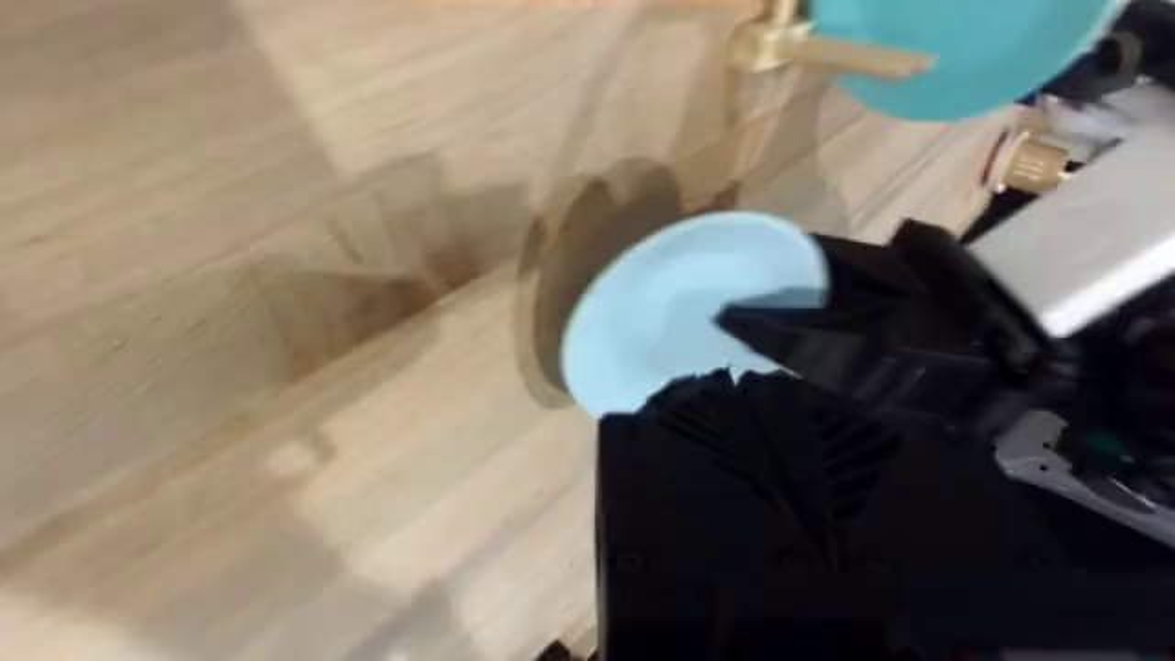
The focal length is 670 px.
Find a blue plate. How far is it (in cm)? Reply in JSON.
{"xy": [643, 336], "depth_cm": 28.5}
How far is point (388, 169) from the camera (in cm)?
18.8
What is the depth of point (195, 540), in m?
0.20
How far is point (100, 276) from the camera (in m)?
0.15
